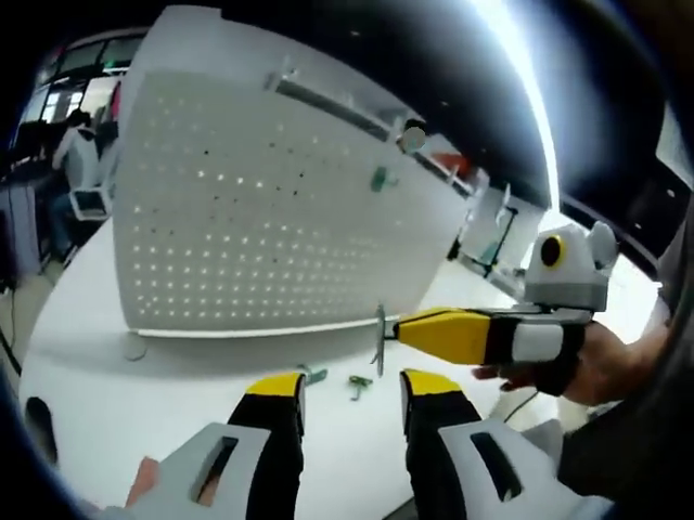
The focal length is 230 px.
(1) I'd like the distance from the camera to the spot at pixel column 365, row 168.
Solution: Roughly 33 cm.
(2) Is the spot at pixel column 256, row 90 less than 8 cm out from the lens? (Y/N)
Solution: N.
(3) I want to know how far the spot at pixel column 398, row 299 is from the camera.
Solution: Roughly 58 cm.
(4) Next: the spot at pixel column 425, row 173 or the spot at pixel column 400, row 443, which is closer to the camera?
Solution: The spot at pixel column 400, row 443.
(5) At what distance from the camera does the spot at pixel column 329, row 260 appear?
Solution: Roughly 39 cm.
